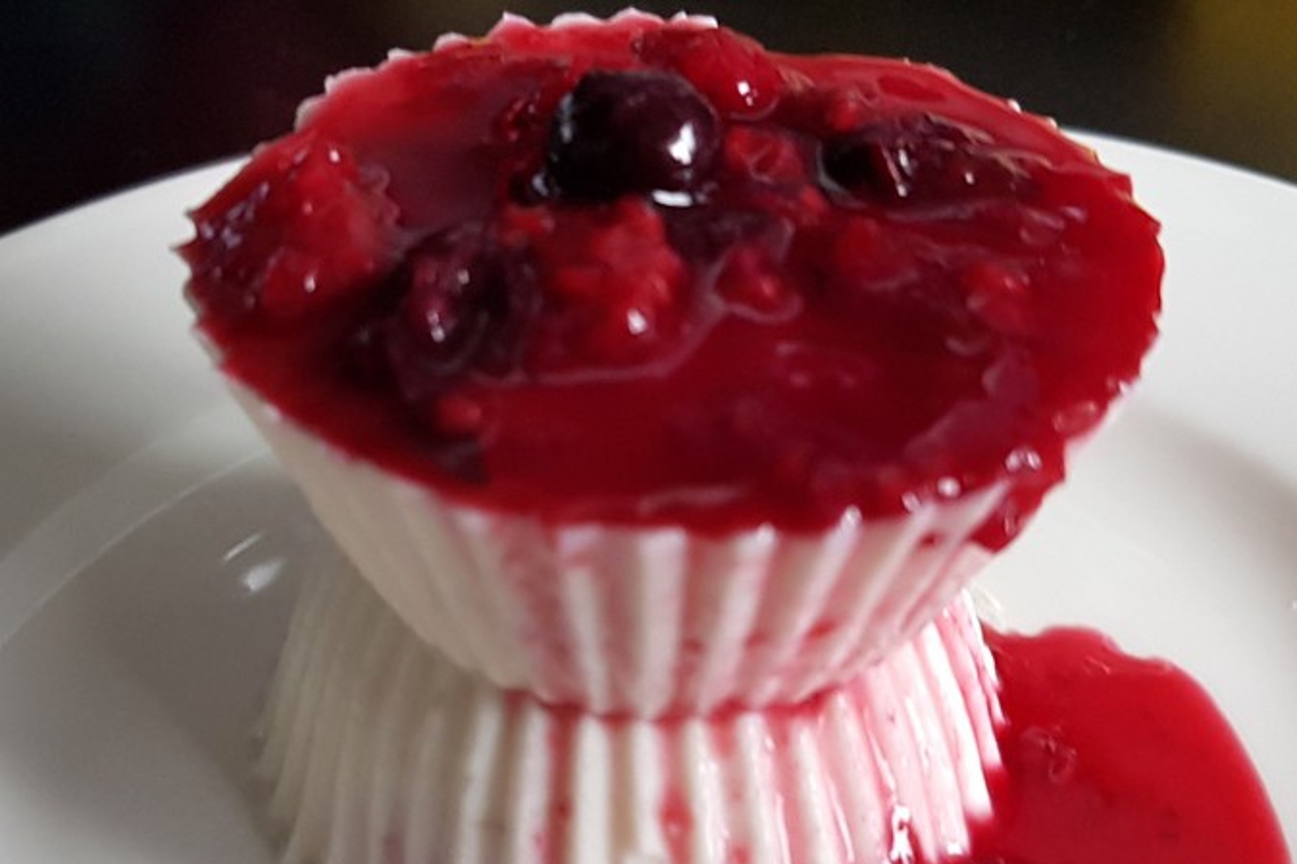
Q: is point x=1195, y=680 further away than 6.6 inches from cam
Options: No | Yes
A: Yes
Q: Does the gap between the lens and the white panna cotta located at x=609, y=814 exceed 6 inches?
Options: No | Yes
A: Yes
Q: What's the depth of the raspberry piece located at x=293, y=233 in this frame?
Options: 7.5 inches | 2.5 inches | 4.3 inches
A: 7.5 inches
Q: Measure the straight-line distance from the raspberry piece located at x=293, y=233 to the white panna cotta located at x=609, y=814.
Options: 7.6 inches | 4.0 inches | 1.1 inches | 2.1 inches
A: 2.1 inches
Q: Calculate the distance from point x=393, y=672 to point x=368, y=239.
Options: 1.6 inches | 2.8 inches
A: 1.6 inches
Q: Could you estimate how far point x=880, y=741 is from the camera?
Options: 5.0 inches | 8.5 inches
A: 8.5 inches
